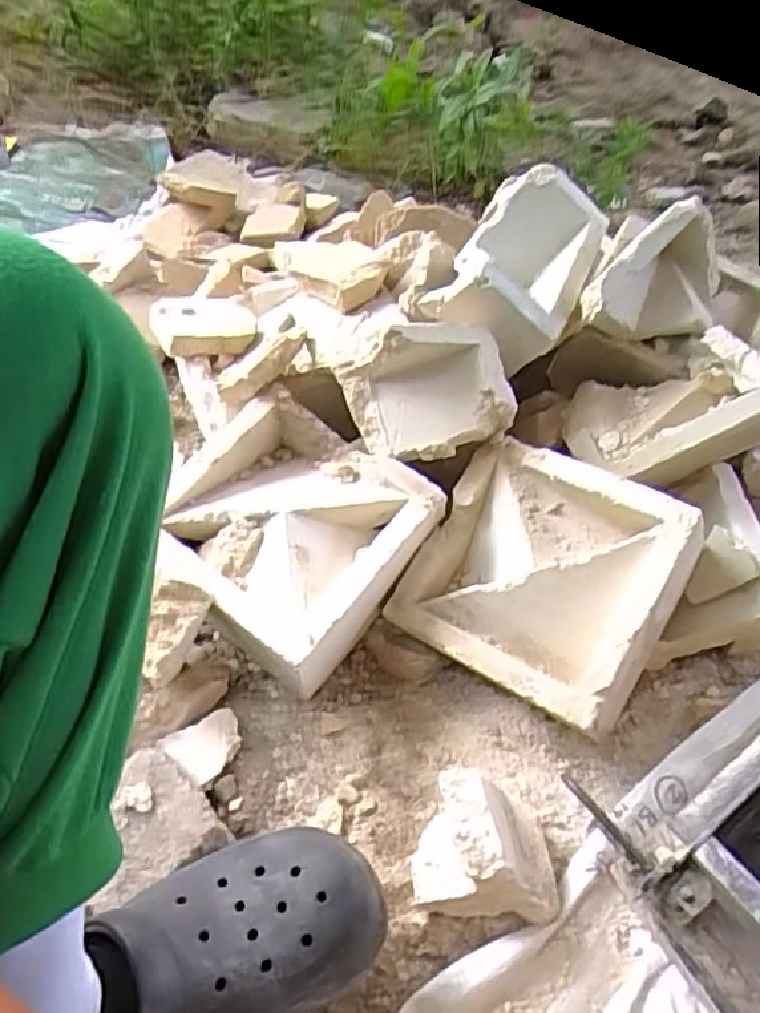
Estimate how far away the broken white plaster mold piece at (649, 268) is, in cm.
76.4
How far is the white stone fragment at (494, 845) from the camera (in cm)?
56.0
